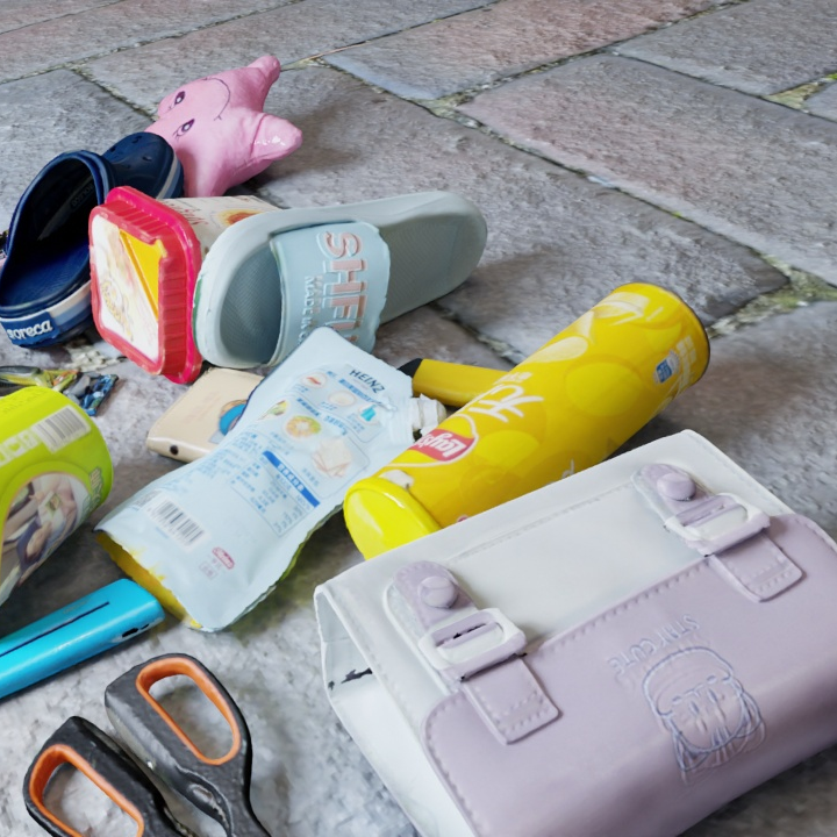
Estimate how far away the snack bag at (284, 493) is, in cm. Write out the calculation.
Edges: (148, 590), (396, 368)
Real span parallel to the image plane ≈ 17.9 cm
Span in the image = √((396 − 148)² + (590 − 368)²) = 333 px
Focal length ≈ 1070 px
Depth = focal length × real span / span in the image = 1070 × 17.9 / 333 = 57.5 cm
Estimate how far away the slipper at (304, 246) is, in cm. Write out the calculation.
Edges: (194, 293), (481, 259)
Real span parallel to the image plane ≈ 18.6 cm
Span in the image = √((481 − 194)² + (293 − 259)²) = 289 px
Depth = focal length × real span / span in the image = 1070 × 18.6 / 289 = 68.9 cm
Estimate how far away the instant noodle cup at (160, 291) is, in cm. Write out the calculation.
Edges: (182, 198), (182, 383)
Real span parallel to the image plane ≈ 12.7 cm
Span in the image = 383 − 198 = 185 px
Depth = focal length × real span / span in the image = 1070 × 12.7 / 185 = 73.5 cm
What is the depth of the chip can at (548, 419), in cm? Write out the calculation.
Edges: (361, 553), (693, 311)
Real span parallel to the image plane ≈ 21.4 cm
Span in the image = √((693 − 361)² + (553 − 311)²) = 411 px
Depth = focal length × real span / span in the image = 1070 × 21.4 / 411 = 55.7 cm
